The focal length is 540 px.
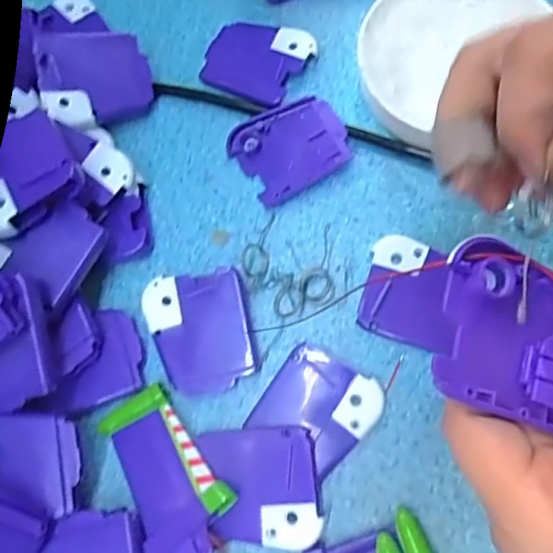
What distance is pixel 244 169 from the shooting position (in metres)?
0.31

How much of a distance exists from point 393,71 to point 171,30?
143 millimetres

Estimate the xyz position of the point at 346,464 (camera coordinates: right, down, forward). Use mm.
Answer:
(34, 91, 261)

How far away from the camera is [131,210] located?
291 mm

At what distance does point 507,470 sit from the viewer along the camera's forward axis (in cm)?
15.2

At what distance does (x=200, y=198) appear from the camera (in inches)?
12.02

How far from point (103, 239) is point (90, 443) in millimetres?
102

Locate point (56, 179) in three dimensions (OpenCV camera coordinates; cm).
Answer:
(-10.3, -4.5, 25.3)

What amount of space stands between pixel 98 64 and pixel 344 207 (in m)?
0.16

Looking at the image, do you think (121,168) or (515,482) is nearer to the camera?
(515,482)

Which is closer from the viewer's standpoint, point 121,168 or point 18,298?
point 18,298

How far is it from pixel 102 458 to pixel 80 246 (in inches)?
4.20

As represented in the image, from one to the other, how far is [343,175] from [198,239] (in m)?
0.09

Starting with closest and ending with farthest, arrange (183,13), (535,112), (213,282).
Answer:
(535,112) < (213,282) < (183,13)

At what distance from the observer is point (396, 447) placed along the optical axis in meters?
0.26

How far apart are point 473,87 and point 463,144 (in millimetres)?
20

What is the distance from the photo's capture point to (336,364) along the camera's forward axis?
26.7cm

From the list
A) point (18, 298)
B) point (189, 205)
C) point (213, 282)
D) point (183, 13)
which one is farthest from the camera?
point (183, 13)

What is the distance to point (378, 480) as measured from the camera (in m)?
0.26

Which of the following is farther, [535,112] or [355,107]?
[355,107]

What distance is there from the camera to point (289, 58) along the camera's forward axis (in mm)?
315

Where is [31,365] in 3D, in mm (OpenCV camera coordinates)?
(-109, 40, 240)

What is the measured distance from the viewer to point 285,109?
30.5 cm
